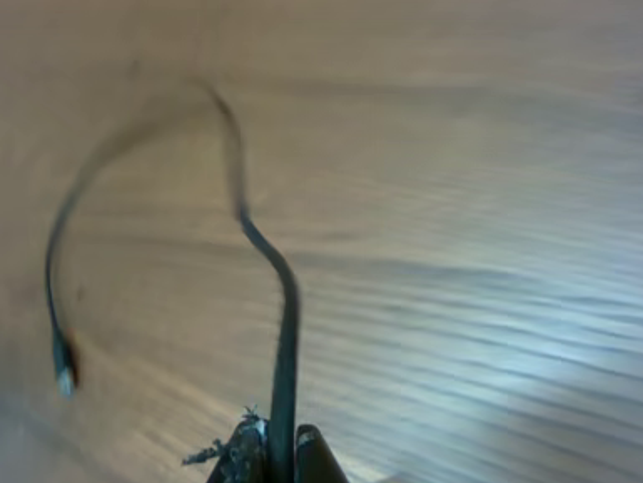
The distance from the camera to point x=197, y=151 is 39.2 centimetres.
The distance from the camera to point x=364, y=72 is 35.4 centimetres.
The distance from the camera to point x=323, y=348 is 31.7 centimetres.
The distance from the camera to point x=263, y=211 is 35.7 centimetres.
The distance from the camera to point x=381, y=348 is 30.5 centimetres.
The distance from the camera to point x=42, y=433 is 38.2 centimetres.
